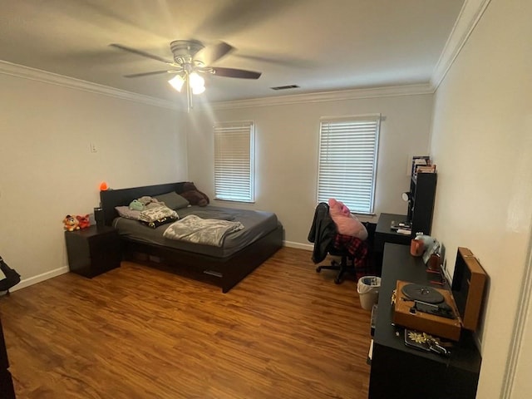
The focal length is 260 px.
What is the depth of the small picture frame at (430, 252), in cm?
219.1
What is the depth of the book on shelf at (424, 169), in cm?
266.6
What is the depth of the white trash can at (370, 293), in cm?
263.1
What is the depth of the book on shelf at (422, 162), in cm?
312.1
